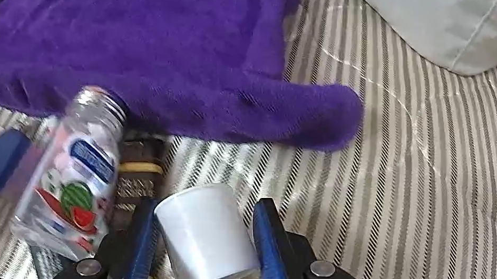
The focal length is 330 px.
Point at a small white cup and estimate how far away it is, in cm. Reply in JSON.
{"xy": [206, 235], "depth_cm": 9.4}
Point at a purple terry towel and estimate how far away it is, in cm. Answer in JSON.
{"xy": [192, 52], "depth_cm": 20.8}
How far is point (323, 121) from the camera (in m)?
0.141
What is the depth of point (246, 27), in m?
0.215
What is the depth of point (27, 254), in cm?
14.6
